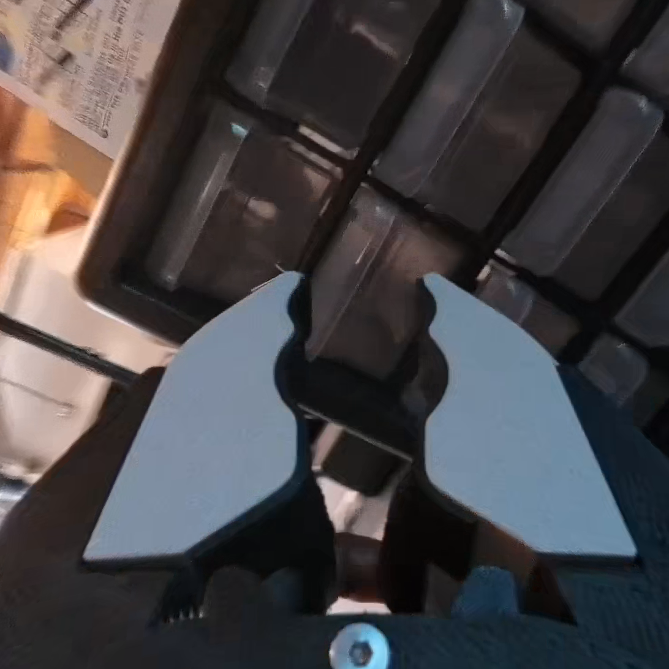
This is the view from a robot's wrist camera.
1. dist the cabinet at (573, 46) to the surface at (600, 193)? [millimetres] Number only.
41
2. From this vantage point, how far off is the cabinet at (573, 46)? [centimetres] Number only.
12.9
